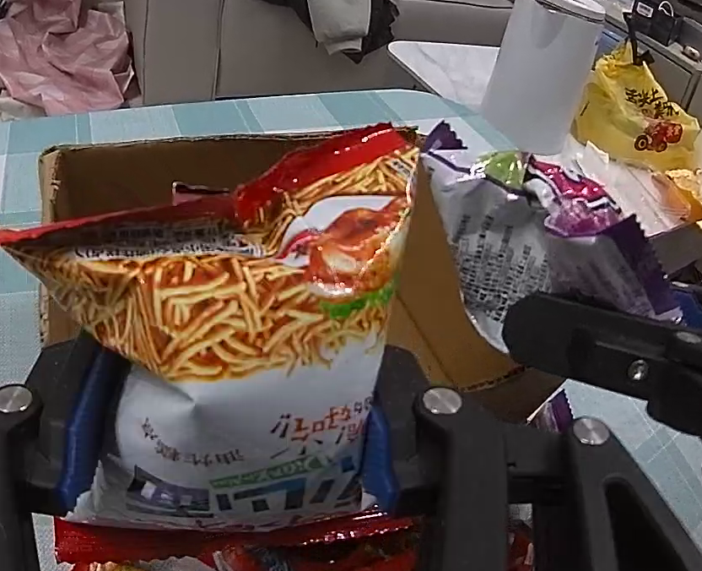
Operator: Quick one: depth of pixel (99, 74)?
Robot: roughly 1343 millimetres
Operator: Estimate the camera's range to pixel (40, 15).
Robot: roughly 1630 millimetres
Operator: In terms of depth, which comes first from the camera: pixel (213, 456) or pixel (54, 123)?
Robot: pixel (213, 456)
